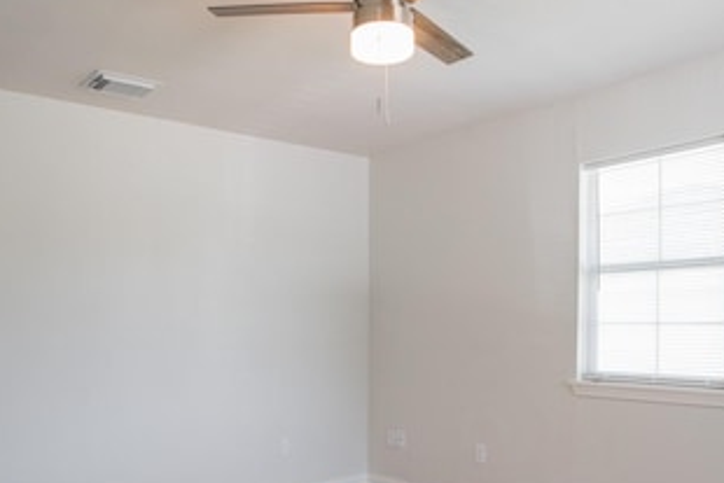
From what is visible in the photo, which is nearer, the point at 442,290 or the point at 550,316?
the point at 550,316

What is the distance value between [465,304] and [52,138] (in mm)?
2776

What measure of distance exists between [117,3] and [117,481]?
2.77m

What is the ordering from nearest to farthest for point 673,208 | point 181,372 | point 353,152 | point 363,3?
point 363,3 < point 673,208 < point 181,372 < point 353,152

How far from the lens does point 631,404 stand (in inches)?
140

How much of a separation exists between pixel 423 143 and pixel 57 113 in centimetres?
245

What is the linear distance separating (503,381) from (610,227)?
3.90 ft

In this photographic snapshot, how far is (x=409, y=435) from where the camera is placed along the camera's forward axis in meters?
4.87

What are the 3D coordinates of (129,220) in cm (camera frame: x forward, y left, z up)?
(415, 145, 12)

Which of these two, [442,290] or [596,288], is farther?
[442,290]

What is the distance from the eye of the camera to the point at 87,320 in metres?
3.94

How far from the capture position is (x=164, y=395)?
4.21 metres

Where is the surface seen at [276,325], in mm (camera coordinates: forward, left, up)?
(4803, 623, -630)

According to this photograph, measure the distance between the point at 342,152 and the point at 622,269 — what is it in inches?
94.3

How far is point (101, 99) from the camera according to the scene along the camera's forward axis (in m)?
3.88

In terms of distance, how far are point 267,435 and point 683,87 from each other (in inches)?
135

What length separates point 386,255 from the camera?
519 centimetres

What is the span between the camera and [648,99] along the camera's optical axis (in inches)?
142

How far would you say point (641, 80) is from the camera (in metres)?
3.64

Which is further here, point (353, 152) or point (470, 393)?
point (353, 152)

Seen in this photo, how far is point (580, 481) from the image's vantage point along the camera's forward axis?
3.76 m

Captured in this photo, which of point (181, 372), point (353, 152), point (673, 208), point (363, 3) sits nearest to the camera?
point (363, 3)

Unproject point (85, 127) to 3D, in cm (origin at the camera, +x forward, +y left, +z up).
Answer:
(401, 165, 67)
